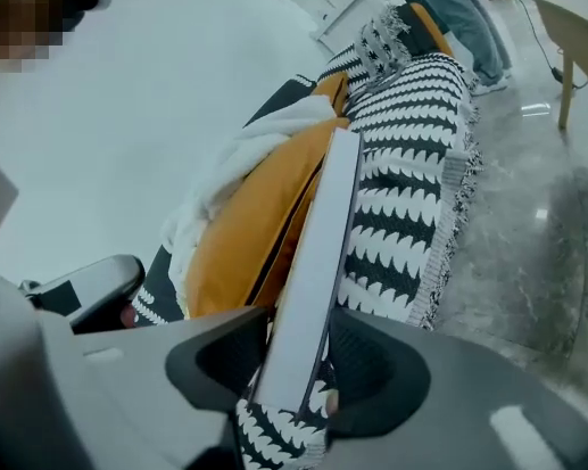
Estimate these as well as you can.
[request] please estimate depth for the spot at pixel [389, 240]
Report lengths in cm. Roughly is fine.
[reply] Approximately 19 centimetres.
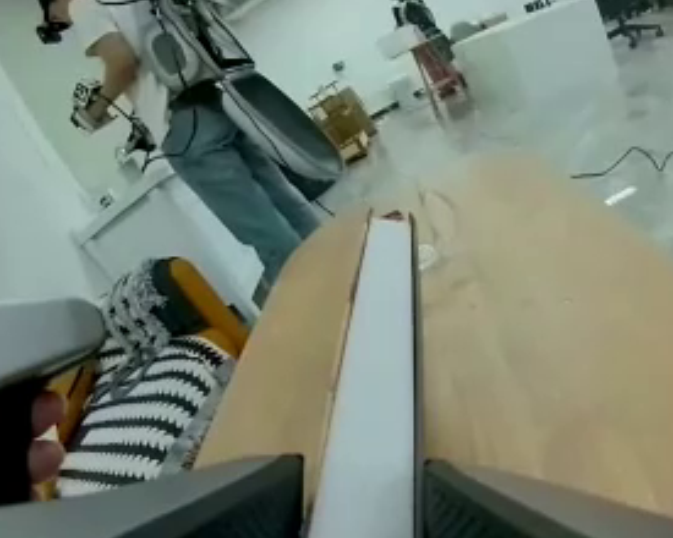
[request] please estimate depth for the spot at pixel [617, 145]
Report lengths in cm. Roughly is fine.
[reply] Approximately 126 centimetres.
